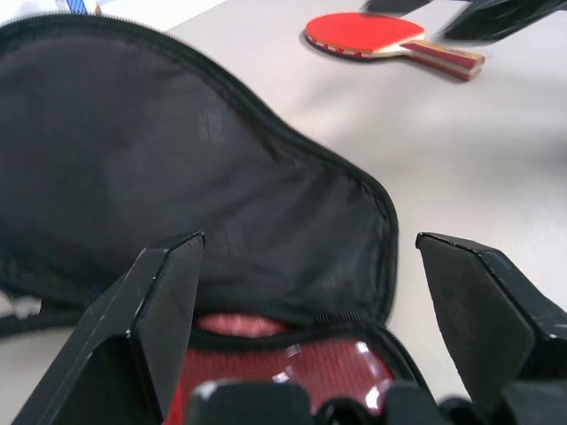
The surface at (406, 31) sits deeper in the scene than the surface at (360, 221), by 21.6 cm.
Going straight from the surface at (406, 31) to the surface at (363, 247) covers 36.7 cm.
Measured from the camera, the surface at (140, 290) is 6.8 cm away.
The estimated distance from the surface at (516, 300) to the surface at (494, 305) is 0.5 cm.
The straight-line distance between the surface at (360, 221) and the surface at (440, 65) is 27.0 cm.
Looking through the camera, the surface at (516, 300) is about 6.5 cm away.
The depth at the surface at (440, 65) is 40.1 cm.
